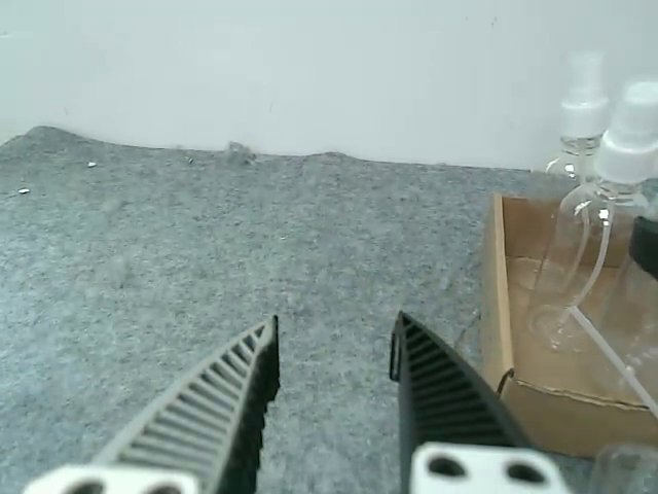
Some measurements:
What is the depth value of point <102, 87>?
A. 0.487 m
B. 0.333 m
A
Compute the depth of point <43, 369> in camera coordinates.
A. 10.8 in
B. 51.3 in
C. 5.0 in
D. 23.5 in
A
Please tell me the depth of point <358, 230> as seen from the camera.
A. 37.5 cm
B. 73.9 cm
A
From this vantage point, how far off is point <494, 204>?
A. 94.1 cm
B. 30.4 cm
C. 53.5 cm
B
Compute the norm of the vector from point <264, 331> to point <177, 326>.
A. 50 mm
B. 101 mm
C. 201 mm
C
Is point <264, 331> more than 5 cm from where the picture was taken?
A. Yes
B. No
A
